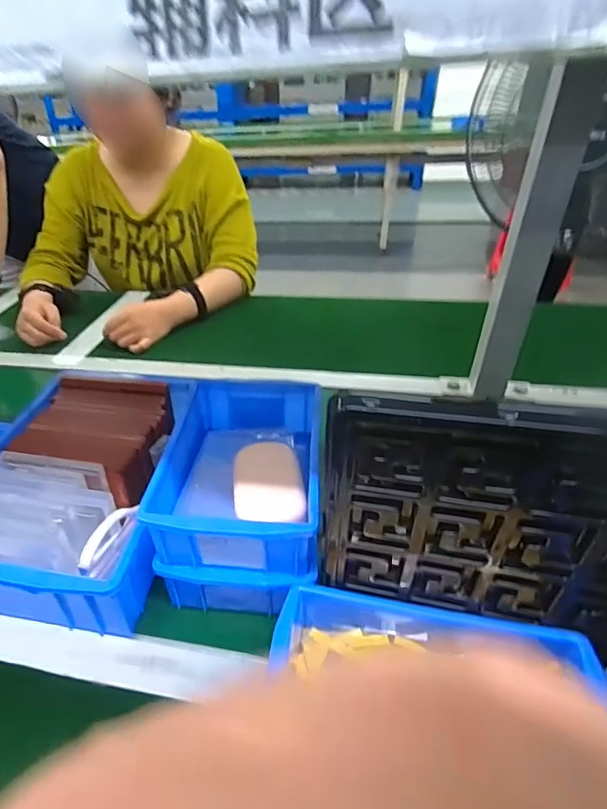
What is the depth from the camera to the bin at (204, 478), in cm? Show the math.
Edge pixels: (230, 381), (231, 569)
True size parallel to the image plane ≈ 16.8 cm
Size in pixels = √((231 - 230)² + (569 - 381)²) = 188 px
Focal length ≈ 480 px
Distance from the camera = focal length × true size / size in pixels = 480 × 16.8 / 188 = 42.9 cm
